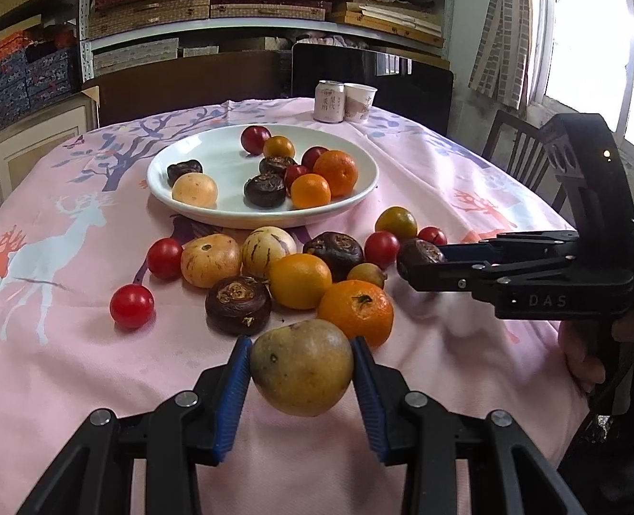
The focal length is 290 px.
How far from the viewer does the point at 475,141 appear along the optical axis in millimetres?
1466

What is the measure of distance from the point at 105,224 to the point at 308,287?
0.22 metres

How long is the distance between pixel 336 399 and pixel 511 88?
161.8cm

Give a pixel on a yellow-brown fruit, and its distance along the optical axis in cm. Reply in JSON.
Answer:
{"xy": [302, 367], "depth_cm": 9.7}

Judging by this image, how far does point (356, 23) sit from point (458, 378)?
1.52m

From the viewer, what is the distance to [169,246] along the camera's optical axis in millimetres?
193

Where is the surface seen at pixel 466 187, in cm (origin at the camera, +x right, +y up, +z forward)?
(22.3, 10.5, 39.0)

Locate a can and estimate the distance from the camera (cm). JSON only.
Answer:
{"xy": [329, 101], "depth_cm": 55.2}

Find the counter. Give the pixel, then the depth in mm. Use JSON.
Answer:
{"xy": [66, 387], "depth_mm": 114}

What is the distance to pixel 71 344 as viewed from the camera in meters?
0.14

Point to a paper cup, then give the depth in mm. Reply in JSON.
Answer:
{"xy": [359, 101], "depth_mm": 566}

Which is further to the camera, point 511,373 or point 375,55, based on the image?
point 375,55

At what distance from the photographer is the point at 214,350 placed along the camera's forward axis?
6.33 inches

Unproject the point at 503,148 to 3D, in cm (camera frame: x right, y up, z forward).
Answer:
(99.5, 58.6, 125.4)

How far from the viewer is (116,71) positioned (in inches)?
32.88

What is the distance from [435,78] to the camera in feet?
4.37

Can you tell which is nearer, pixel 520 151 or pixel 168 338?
pixel 168 338

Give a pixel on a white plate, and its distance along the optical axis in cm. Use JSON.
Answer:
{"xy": [209, 158], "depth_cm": 35.1}

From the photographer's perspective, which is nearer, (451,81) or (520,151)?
(520,151)

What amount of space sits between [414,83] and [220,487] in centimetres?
170.2

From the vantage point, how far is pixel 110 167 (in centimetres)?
35.7

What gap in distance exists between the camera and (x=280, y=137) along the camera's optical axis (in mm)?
337
